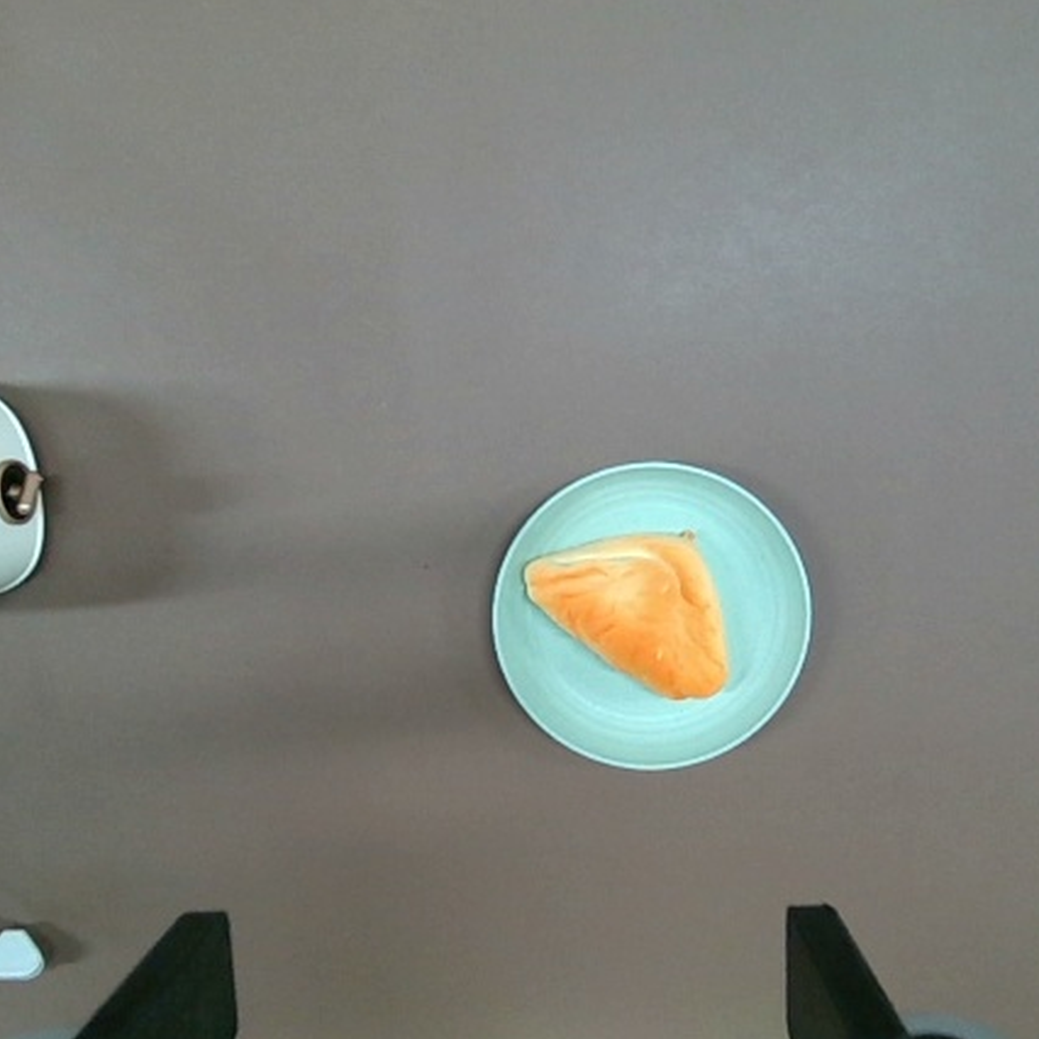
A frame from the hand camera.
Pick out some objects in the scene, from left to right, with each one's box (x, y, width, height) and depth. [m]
light green plate: [493, 463, 319, 308], 0.622 m
golden bread slice: [524, 532, 205, 168], 0.571 m

